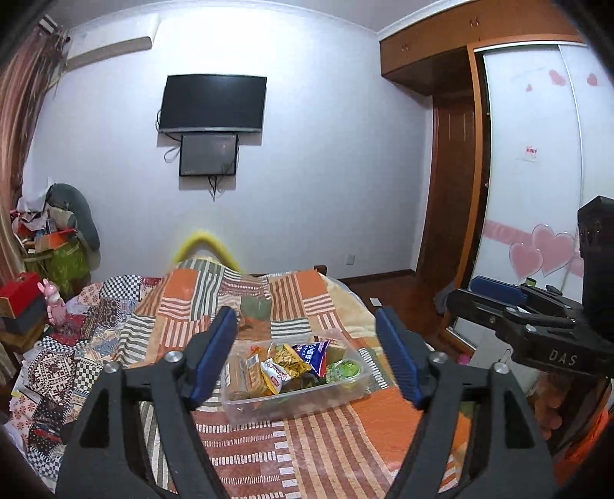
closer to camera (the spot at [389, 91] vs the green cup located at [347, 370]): The green cup located at [347, 370]
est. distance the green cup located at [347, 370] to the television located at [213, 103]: 1.645 m
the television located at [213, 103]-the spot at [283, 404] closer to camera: The spot at [283, 404]
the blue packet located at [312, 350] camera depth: 0.386 m
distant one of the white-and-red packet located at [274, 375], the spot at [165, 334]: The spot at [165, 334]
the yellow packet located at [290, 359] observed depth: 0.356 m
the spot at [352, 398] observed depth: 0.364 m
